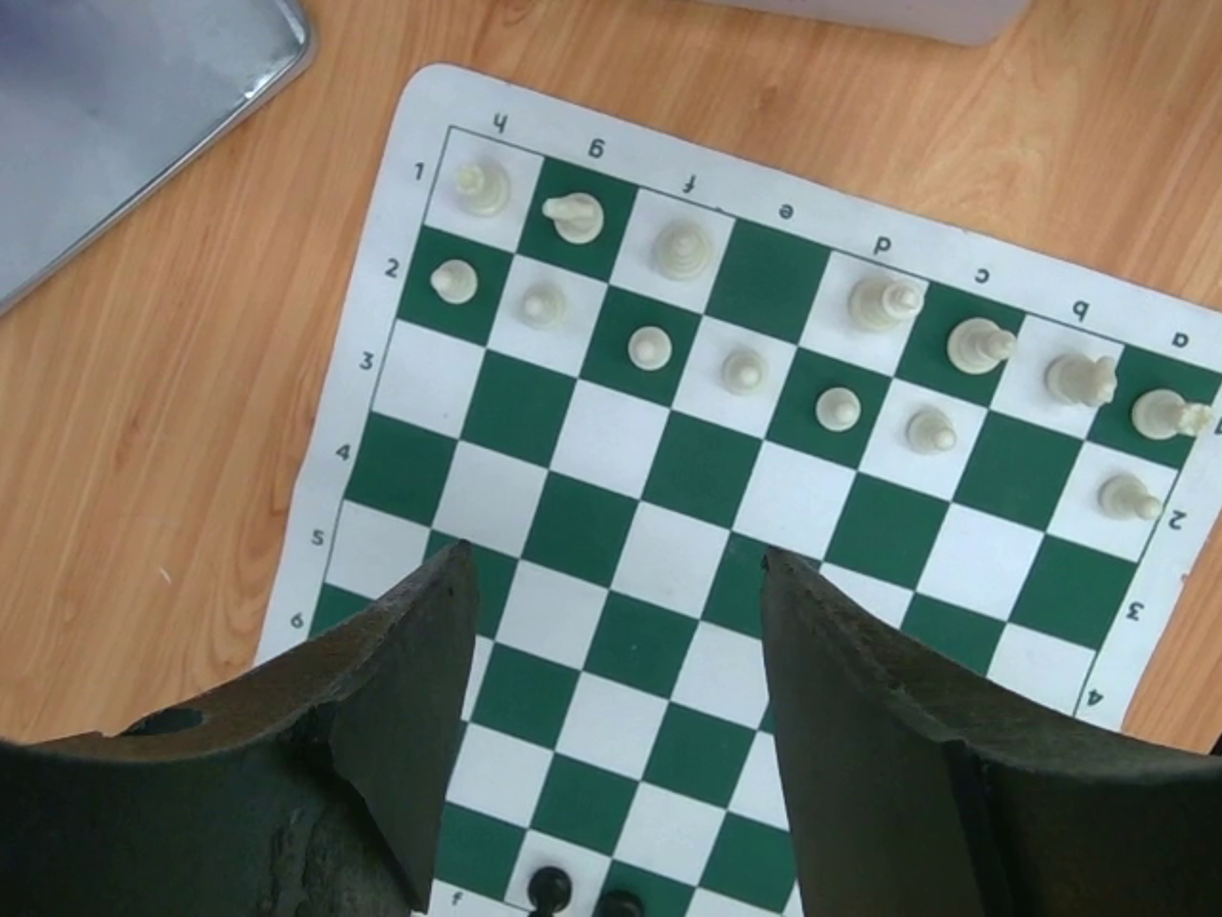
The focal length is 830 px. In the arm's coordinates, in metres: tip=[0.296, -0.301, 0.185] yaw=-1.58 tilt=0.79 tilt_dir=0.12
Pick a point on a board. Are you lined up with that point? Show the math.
Board: pixel (619, 476)
Where the gripper would land, going straight down: (672, 467)
Error right in the picture ≈ -0.020 m
Error up in the picture ≈ -0.005 m
Picture right, in the arm's axes = (cos(yaw), sin(yaw)) = (cos(-1.58), sin(-1.58)) = (-0.009, -1.000)
Picture up, in the arm's axes = (-sin(yaw), cos(yaw)) = (1.000, -0.009)
Move = error right · picture right + error up · picture up = -0.020 · (-0.009, -1.000) + (-0.005) · (1.000, -0.009) = (-0.005, 0.020) m
Goal = tip + move = (0.296, -0.301) + (-0.005, 0.020) = (0.291, -0.281) m
Length of the move = √((-0.005)² + 0.020²) = 0.021 m
Lined up (within 0.02 m)? 0.021 ≥ 0.02, so no
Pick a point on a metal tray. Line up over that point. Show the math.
Metal tray: pixel (6, 113)
Where the gripper would land, going straight down: (672, 467)
Error right in the picture ≈ -0.261 m
Error up in the picture ≈ 0.132 m
Picture right, in the arm's axes = (cos(yaw), sin(yaw)) = (cos(-1.58), sin(-1.58)) = (-0.009, -1.000)
Picture up, in the arm's axes = (-sin(yaw), cos(yaw)) = (1.000, -0.009)
Move = error right · picture right + error up · picture up = -0.261 · (-0.009, -1.000) + 0.132 · (1.000, -0.009) = (0.134, 0.260) m
Goal = tip + move = (0.296, -0.301) + (0.134, 0.260) = (0.430, -0.041) m
Length of the move = √(0.134² + 0.260²) = 0.292 m
Already lined up (within 0.02 m)? 0.292 ≥ 0.02, so no
